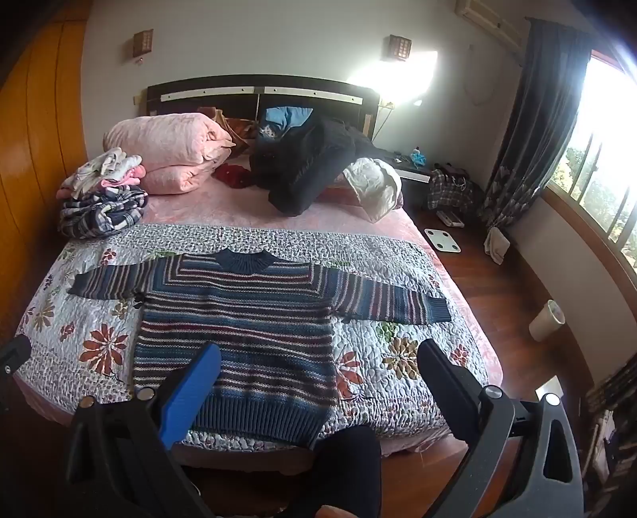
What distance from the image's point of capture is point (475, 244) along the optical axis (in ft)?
6.78

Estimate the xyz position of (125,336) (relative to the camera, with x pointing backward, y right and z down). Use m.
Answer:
(-0.479, -0.510, 0.172)

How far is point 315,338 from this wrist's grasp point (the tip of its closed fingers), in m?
0.47

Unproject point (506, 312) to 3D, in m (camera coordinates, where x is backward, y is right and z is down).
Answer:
(-1.441, 1.424, 0.315)

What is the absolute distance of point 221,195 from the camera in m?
1.05

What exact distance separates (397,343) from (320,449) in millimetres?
340

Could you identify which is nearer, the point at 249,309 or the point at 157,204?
the point at 249,309

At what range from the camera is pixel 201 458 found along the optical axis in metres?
0.44

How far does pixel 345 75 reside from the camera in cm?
149.8

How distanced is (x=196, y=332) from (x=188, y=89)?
1.91 m

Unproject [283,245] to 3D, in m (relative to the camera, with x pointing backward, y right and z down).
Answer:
(-0.846, -0.122, -0.091)

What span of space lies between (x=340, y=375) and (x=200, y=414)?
0.33 metres

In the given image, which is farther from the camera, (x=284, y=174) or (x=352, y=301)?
(x=284, y=174)

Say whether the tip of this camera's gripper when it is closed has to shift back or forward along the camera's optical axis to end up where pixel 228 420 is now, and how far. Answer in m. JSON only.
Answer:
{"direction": "forward", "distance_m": 0.277}

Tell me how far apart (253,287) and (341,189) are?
65.2 cm

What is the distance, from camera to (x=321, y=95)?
157.9 centimetres

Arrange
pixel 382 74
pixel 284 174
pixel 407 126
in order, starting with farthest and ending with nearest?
pixel 407 126, pixel 382 74, pixel 284 174

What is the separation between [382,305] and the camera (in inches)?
27.66

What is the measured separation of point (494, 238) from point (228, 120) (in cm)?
253.1

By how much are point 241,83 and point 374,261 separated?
1719mm

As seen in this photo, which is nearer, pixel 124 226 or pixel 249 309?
pixel 249 309

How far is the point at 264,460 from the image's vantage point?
1.553ft

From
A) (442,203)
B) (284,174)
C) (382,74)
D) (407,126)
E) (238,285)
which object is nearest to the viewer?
(238,285)

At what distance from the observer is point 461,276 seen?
1648 mm

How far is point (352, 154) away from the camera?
0.97 metres

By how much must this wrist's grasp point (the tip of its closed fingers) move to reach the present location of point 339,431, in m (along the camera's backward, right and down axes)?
(-0.297, 0.042, 0.293)

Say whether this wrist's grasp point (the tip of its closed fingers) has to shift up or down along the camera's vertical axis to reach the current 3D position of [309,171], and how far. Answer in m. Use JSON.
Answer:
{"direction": "up", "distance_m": 0.422}
